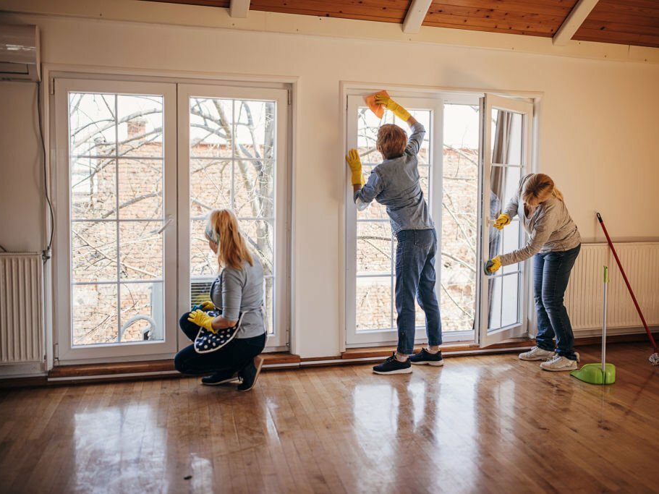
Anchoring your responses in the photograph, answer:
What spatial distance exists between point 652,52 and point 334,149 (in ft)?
9.27

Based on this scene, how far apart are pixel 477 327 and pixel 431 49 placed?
80.1 inches

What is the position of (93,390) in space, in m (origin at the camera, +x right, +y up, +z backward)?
(-1.43, -0.87, -3.71)

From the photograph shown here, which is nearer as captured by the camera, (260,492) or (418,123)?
(260,492)

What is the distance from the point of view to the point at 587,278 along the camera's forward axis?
15.6ft

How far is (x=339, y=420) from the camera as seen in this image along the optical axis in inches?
126

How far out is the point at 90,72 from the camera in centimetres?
381

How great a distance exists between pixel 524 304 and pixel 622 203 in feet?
3.88

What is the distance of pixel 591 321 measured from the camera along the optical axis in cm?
480

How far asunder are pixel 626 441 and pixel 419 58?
2777 mm

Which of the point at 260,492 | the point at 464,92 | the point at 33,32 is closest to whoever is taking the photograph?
the point at 260,492

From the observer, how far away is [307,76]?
4.09m

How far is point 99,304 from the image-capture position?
12.9 feet

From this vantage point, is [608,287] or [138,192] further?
[608,287]

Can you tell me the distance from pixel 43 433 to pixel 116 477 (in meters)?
0.71

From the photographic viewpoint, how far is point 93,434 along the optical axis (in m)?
3.03

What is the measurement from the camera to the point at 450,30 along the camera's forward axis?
4310 mm

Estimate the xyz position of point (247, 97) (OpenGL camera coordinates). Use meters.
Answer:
(-0.55, 1.00, -4.05)

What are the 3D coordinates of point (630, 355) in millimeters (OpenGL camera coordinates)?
(2277, -821, -4544)

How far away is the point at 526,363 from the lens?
4306mm

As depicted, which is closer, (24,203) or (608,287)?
(24,203)

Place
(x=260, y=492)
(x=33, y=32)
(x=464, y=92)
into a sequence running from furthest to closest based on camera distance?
1. (x=464, y=92)
2. (x=33, y=32)
3. (x=260, y=492)

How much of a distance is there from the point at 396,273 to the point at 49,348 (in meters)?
2.28
